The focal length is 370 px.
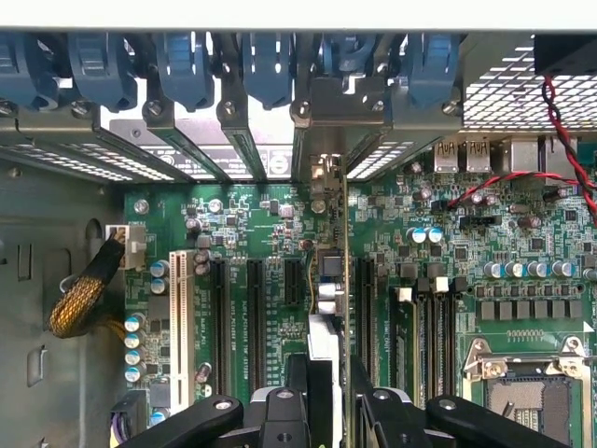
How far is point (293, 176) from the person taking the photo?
0.639ft

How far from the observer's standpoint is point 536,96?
0.437ft

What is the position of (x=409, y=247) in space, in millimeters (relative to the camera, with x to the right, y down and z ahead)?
(64, 11, 211)

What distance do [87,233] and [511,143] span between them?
220 mm

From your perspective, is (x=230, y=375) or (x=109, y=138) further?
(x=230, y=375)

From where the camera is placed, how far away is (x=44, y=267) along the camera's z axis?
0.151m

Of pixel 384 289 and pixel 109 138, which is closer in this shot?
pixel 109 138

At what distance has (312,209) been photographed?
0.209 m

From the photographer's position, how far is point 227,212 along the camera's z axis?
208 mm

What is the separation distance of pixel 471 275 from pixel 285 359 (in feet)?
0.385

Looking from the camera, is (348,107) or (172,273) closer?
(348,107)

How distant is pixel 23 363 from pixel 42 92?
0.106 meters

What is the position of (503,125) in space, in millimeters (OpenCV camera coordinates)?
(96, -48, 170)

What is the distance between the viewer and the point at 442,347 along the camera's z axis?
20.9 cm

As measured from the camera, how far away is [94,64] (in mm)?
85

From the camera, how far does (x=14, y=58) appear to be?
3.30 inches

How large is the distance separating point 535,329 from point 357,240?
0.383ft

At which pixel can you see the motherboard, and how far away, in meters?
(266, 233), 0.209 meters

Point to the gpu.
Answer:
(325, 295)
